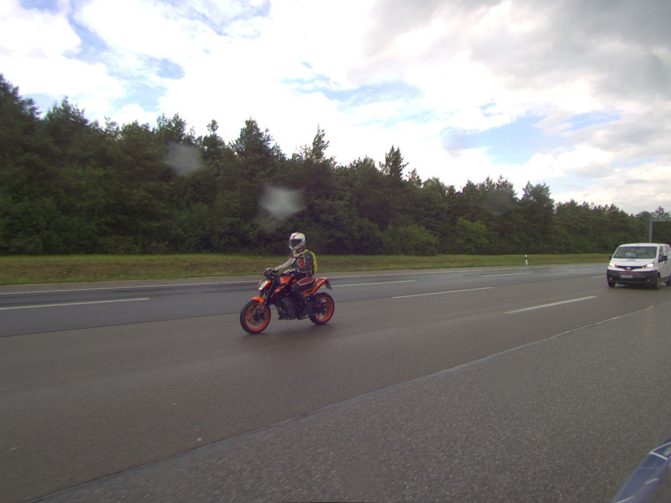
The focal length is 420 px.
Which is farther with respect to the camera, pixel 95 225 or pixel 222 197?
pixel 222 197

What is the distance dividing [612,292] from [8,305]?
1820 centimetres

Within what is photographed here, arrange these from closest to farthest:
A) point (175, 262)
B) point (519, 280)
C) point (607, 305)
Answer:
point (607, 305), point (519, 280), point (175, 262)

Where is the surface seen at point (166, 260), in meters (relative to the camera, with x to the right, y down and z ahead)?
(-9.90, 0.52, 24.23)

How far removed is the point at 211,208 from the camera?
32.1 metres

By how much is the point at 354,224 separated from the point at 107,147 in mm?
20269

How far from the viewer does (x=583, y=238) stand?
77.2 metres

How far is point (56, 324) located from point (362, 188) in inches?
1680

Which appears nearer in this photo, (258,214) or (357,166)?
(258,214)

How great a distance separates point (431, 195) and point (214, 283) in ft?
161

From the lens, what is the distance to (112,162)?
2979cm

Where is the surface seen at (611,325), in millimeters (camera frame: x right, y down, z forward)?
(5344, 1375, 8178)

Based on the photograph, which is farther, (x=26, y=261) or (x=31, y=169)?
(x=31, y=169)

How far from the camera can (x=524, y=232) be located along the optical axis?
208 ft

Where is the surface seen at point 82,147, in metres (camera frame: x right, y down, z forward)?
(-18.07, -7.17, 29.40)

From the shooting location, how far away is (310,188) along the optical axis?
4071 cm

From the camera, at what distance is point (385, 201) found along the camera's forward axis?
44703mm

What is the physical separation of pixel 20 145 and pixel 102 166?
6031 mm

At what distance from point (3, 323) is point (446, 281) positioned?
15.7 metres

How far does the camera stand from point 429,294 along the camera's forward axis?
13.6m

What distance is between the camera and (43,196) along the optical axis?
956 inches

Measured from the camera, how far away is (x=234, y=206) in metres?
29.8

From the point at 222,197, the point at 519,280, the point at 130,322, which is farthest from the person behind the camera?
the point at 222,197
